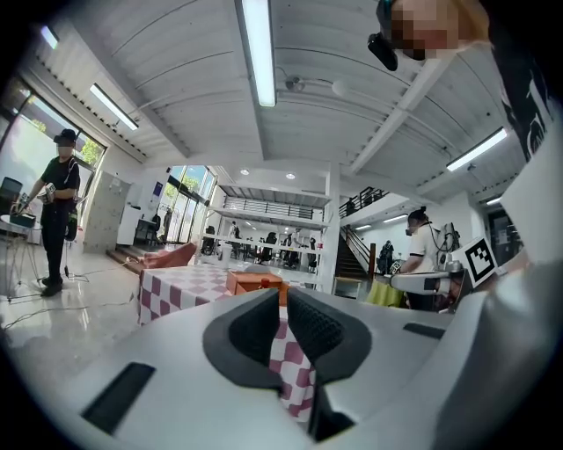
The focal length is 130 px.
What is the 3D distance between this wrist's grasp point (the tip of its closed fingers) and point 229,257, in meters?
0.979

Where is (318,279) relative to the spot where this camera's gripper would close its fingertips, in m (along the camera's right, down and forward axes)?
(0.587, 0.834, 1.897)

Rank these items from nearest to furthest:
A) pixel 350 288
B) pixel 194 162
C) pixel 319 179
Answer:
pixel 194 162, pixel 350 288, pixel 319 179

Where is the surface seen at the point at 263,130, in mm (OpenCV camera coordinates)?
(-319, -1647, 2015)

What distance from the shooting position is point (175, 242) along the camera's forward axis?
15.728 feet

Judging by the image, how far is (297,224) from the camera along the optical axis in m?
2.278

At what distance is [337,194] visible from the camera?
2.349 metres

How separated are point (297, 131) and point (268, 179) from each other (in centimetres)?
608.0

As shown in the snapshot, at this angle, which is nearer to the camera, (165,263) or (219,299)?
(219,299)

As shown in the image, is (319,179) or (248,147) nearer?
(248,147)

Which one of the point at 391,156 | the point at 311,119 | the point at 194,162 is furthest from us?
the point at 194,162

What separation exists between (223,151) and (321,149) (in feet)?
7.029

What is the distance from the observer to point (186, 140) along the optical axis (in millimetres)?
2232

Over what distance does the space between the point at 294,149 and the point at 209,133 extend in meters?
1.708

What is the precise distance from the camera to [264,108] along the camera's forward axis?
1578 millimetres

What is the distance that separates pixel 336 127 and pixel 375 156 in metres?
1.034

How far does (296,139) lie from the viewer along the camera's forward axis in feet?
7.055

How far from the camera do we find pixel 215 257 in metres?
2.046

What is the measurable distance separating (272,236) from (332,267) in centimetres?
203.0

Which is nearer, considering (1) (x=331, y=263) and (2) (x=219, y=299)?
(2) (x=219, y=299)

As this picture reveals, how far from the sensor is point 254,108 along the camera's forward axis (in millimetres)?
1427

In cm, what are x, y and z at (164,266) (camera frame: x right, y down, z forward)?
(-155.3, 55.7, 138.7)

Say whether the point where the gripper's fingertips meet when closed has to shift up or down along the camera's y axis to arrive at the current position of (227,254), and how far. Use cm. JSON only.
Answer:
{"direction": "down", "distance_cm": 17.1}

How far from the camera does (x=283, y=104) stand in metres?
1.481

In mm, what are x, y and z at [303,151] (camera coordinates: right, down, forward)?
(425, -1477, 2451)

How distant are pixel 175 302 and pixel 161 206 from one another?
17.207 feet

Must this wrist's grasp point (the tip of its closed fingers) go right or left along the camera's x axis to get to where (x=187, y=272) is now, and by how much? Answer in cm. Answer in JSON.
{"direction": "left", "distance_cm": 56.1}
